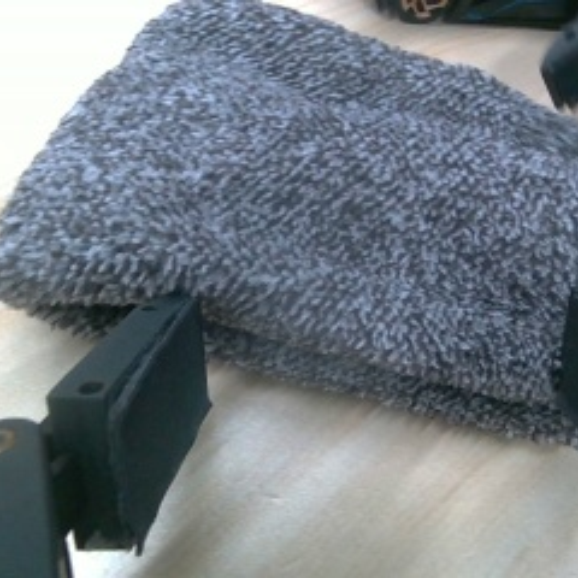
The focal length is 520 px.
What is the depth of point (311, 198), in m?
0.099
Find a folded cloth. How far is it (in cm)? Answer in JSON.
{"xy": [352, 217], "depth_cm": 9.9}
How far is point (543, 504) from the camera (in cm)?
11.7
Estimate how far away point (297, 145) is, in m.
0.103
